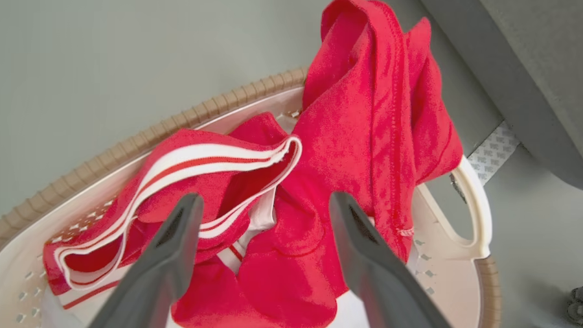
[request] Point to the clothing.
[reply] (292,239)
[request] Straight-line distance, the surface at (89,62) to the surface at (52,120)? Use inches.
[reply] About 2.8 inches
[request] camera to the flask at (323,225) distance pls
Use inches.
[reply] I don't see the flask anywhere in the frame.
